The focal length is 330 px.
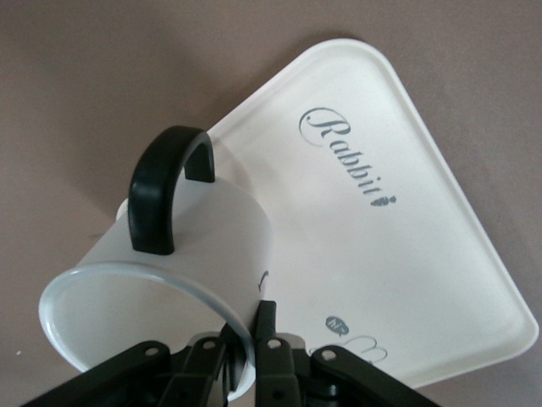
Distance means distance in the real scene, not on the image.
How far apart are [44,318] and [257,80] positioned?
162 millimetres

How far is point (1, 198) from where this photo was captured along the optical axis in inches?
9.91

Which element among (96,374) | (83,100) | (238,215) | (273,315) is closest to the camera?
(96,374)

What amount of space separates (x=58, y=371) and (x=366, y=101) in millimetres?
422

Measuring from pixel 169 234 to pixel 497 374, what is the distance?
34.6 centimetres

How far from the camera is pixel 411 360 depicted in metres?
0.31

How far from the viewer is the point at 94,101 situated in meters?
0.21

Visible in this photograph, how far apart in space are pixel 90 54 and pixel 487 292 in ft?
1.07

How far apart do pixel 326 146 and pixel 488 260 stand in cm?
15.2

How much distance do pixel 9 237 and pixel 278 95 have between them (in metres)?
0.25

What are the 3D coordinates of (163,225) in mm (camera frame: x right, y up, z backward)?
(-40, -7, -119)

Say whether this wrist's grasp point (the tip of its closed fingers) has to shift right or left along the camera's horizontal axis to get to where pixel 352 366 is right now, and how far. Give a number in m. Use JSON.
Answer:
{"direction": "right", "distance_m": 0.036}

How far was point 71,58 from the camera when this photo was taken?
7.72 inches

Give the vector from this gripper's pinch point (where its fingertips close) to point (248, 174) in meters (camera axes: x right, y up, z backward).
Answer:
(-0.007, 0.084, -0.057)

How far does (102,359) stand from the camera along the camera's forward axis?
16.4 cm

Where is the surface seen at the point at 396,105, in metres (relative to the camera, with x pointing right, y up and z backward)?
(0.072, 0.059, -0.191)

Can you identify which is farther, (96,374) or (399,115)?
(399,115)

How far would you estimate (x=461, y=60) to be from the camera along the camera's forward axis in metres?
0.18

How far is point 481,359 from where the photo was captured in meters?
0.29

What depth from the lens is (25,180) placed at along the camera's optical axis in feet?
0.79

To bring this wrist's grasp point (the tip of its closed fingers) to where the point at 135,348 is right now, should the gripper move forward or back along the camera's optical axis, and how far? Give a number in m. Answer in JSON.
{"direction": "back", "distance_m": 0.051}

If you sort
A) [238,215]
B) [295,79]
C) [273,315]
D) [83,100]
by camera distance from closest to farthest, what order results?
[273,315]
[238,215]
[295,79]
[83,100]

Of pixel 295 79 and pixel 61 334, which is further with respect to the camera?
pixel 295 79

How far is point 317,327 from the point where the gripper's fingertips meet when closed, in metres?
0.15

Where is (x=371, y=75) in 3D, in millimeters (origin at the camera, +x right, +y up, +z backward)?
(55, 74, -184)

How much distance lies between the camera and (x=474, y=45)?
0.18 m

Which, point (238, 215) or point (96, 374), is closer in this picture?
point (96, 374)
